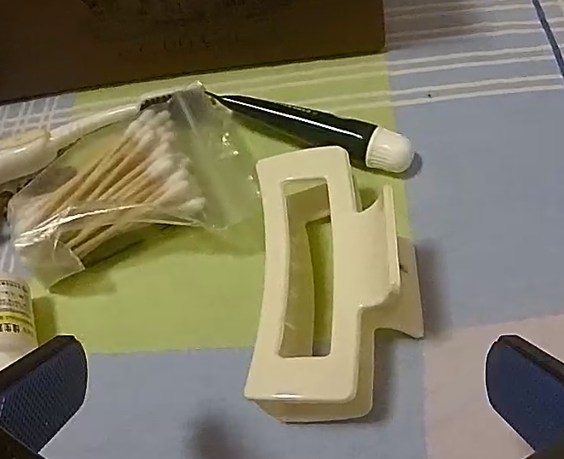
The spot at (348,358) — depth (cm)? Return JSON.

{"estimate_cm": 17.8}

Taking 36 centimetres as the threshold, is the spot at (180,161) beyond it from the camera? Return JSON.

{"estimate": false}

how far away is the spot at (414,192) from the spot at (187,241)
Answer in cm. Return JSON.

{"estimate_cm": 8.8}

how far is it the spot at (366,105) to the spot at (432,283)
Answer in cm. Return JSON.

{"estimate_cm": 8.5}

